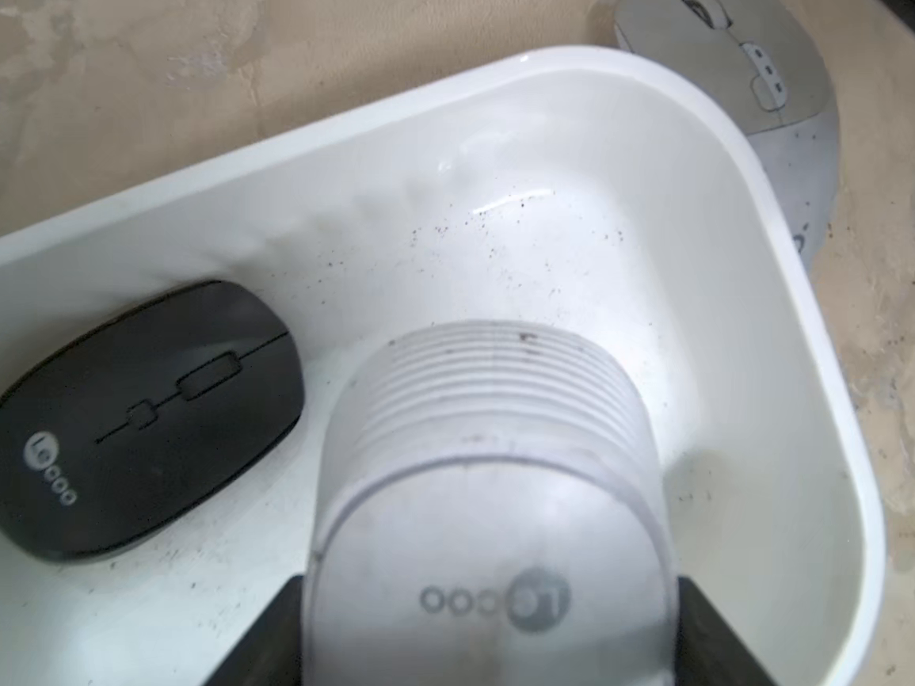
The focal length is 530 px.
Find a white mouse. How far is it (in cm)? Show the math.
Pixel: (482, 498)
Endpoints: (310, 555), (673, 555)
Span in the image = 673 - 310 = 363 px
Physical span ~ 5.1 cm
Depth = focal length * physical span / span in the image = 530 * 5.1 / 363 = 7.4 cm
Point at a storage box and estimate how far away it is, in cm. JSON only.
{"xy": [820, 334], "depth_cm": 12.5}
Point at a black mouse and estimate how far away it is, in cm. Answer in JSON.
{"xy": [135, 417], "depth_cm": 14.4}
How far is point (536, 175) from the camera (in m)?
0.179
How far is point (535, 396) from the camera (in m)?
0.079
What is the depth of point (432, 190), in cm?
17.3
